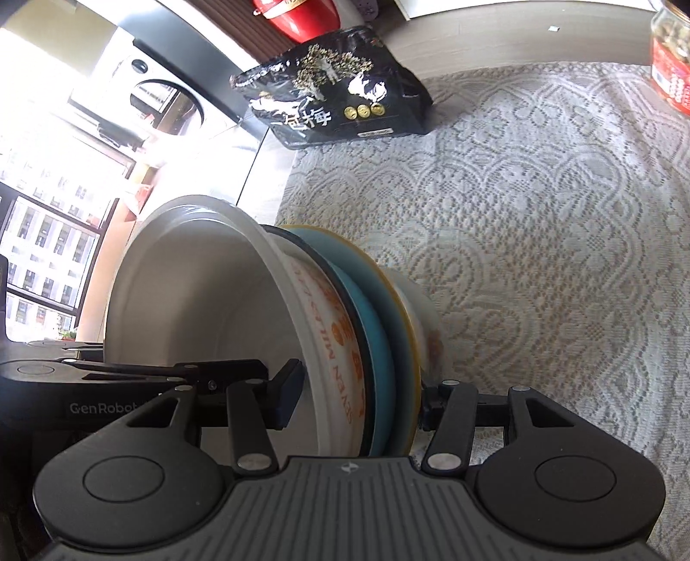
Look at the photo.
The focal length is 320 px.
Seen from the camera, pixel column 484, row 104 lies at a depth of 12.6 in.
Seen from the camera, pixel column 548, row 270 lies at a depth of 9.5 in.
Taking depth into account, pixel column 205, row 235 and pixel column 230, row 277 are 1.2 in apart.
